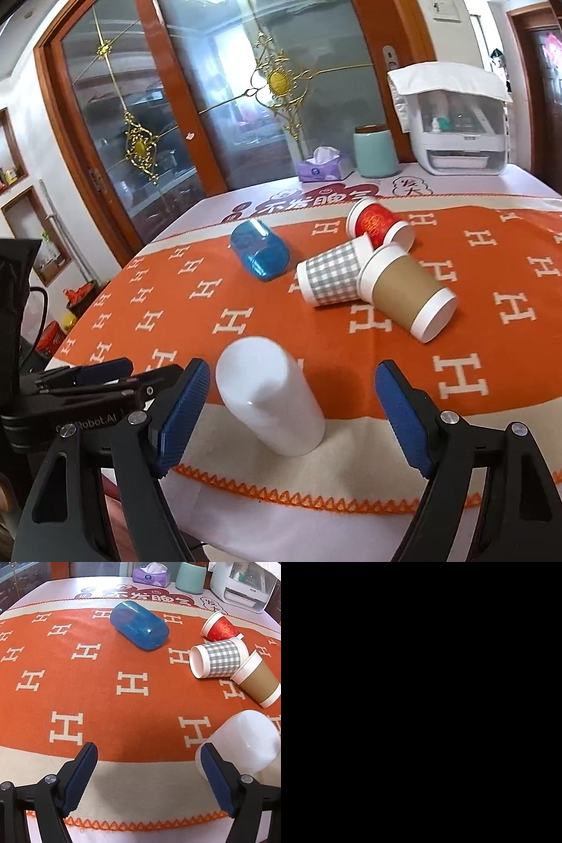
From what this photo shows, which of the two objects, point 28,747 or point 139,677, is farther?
point 139,677

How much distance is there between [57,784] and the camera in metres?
0.07

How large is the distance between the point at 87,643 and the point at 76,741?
0.20 metres

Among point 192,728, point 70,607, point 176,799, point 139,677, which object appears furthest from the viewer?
point 70,607

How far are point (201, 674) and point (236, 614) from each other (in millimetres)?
448

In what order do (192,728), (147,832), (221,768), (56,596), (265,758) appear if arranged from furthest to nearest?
(56,596) > (192,728) > (147,832) > (265,758) > (221,768)

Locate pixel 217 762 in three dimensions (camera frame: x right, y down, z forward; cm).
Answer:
(4.5, 3.6, 8.9)

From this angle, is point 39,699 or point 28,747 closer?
point 28,747

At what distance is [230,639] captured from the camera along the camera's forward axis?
0.818ft

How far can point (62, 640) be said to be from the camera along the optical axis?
1.013 ft

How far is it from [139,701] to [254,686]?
0.19 metres

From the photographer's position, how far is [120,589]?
0.50m

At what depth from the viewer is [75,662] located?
275 millimetres

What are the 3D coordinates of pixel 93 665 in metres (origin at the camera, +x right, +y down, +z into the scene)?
(-0.080, -0.061, 0.275)

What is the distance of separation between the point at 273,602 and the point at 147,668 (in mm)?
3554

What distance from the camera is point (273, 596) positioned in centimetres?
203.4

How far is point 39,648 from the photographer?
0.960 ft

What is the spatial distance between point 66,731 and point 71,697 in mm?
53

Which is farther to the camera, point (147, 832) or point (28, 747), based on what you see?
point (28, 747)

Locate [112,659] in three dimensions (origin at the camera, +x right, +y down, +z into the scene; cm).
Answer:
(-4.8, -7.3, 28.6)

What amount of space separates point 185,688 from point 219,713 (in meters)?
0.07

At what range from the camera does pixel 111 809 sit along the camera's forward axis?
15.9cm

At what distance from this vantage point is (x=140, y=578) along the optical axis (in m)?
0.54
